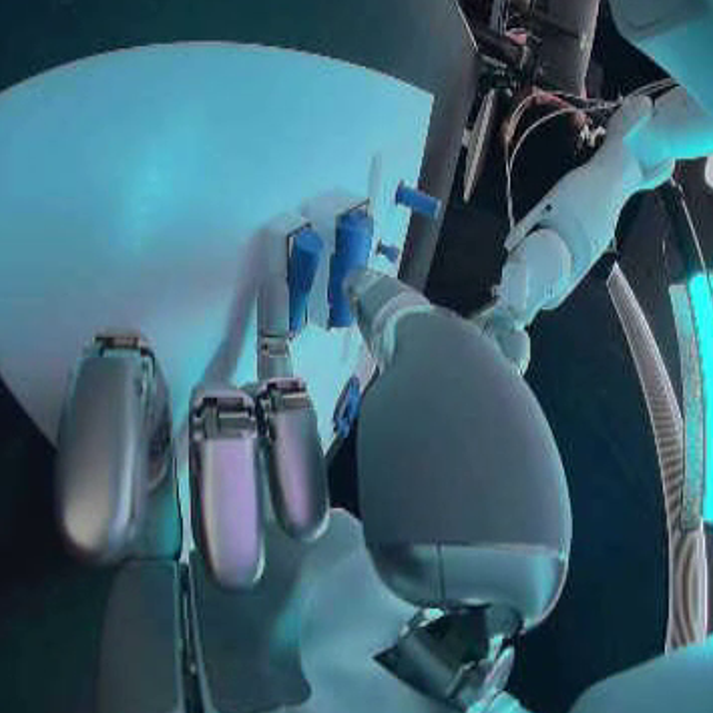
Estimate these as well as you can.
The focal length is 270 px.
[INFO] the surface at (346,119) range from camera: 0.143 m
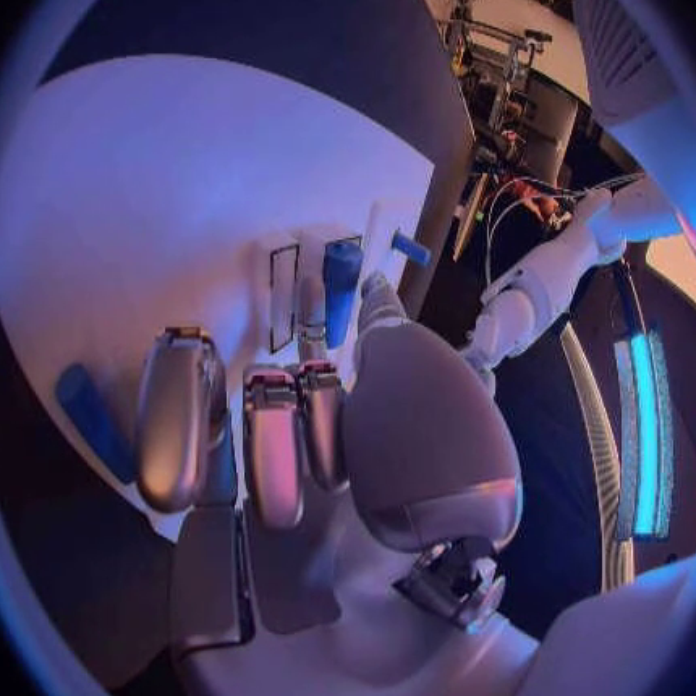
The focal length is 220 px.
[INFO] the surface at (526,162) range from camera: 0.391 m
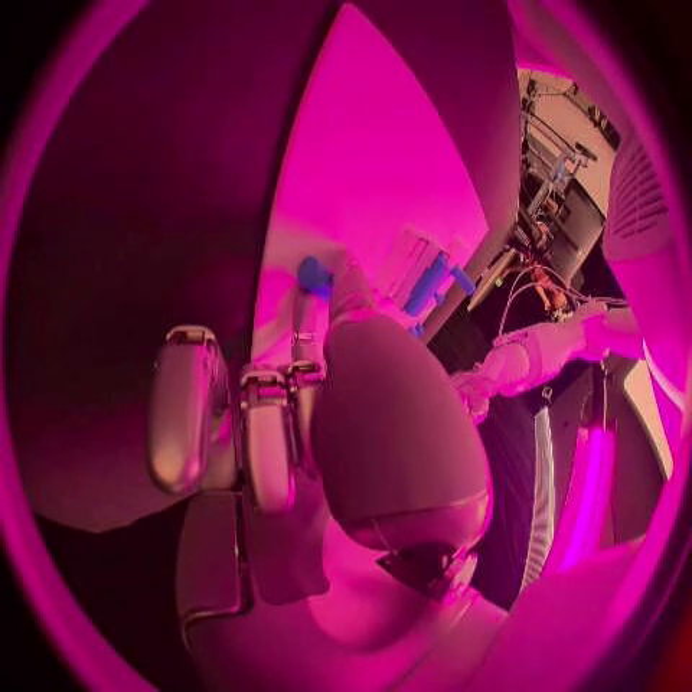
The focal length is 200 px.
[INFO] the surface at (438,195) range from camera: 0.137 m
